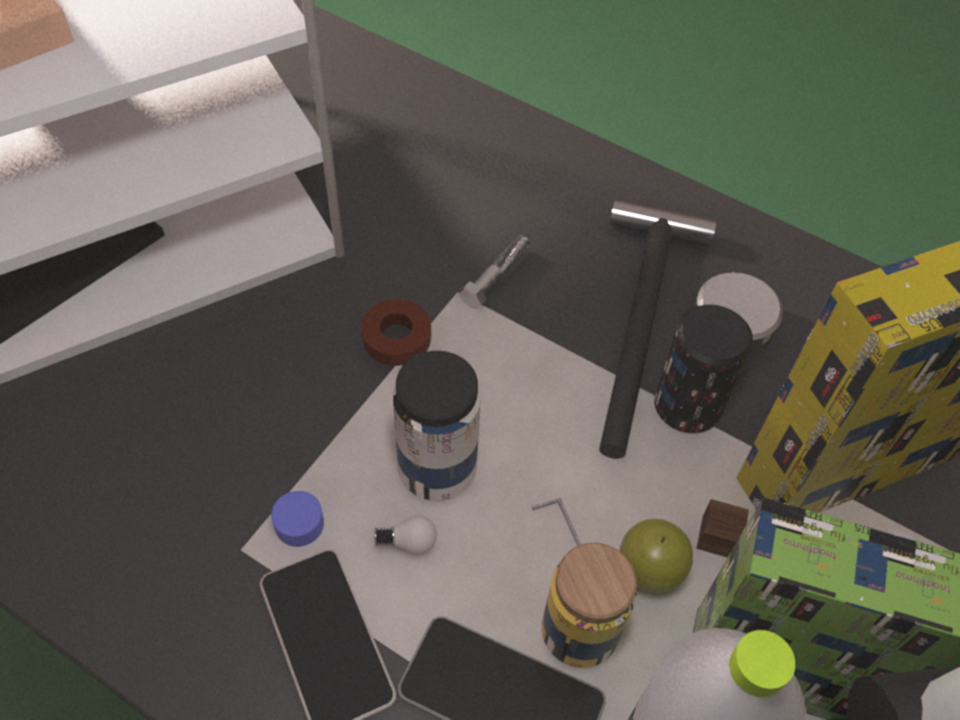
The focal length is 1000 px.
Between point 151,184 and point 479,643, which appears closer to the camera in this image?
point 479,643

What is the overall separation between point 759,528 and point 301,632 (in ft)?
1.259

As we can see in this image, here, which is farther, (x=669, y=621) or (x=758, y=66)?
(x=758, y=66)

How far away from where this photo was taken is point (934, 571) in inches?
25.55

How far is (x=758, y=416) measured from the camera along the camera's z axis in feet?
3.161

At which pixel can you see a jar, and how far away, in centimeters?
(437, 424), 79.1 centimeters

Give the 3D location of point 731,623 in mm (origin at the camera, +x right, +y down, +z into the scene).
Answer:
(179, 187, 712)

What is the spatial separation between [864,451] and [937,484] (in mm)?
164

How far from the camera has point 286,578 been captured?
847 mm

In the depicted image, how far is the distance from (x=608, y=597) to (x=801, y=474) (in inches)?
7.88

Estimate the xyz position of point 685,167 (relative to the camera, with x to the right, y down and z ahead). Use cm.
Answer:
(46.8, -43.9, 228.4)

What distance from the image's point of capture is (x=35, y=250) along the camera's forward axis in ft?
2.814

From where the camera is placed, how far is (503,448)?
0.934 metres

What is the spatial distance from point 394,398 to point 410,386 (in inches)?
0.90

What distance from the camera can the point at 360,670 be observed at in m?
0.805

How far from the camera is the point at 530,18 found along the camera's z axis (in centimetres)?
257.1

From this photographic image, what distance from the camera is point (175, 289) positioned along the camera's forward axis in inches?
39.78

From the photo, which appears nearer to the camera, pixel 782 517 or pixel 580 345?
pixel 782 517

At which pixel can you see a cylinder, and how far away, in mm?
(297, 518), 862 mm
